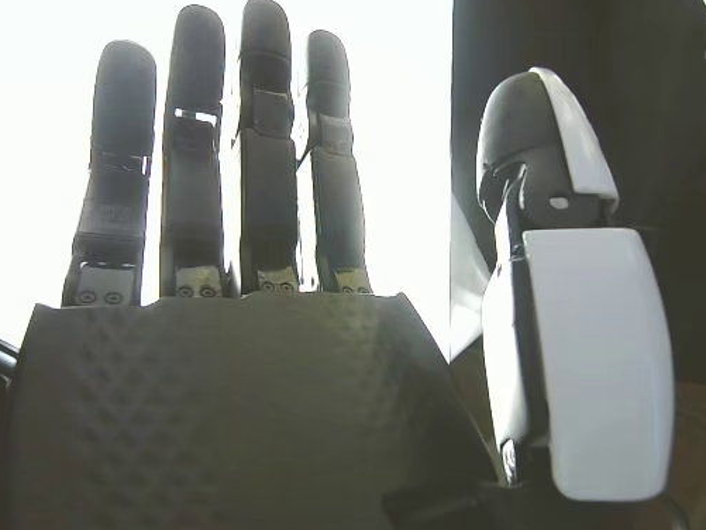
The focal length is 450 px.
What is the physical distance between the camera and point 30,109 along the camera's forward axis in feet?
1.064

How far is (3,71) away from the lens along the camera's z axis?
12.11 inches

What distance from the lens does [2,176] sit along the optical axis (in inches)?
12.87

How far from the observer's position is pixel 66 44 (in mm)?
324

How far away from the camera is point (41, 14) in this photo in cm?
31.0

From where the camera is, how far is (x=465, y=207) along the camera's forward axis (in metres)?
0.641

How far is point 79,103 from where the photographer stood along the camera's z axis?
34.2 centimetres

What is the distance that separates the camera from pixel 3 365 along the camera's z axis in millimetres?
360
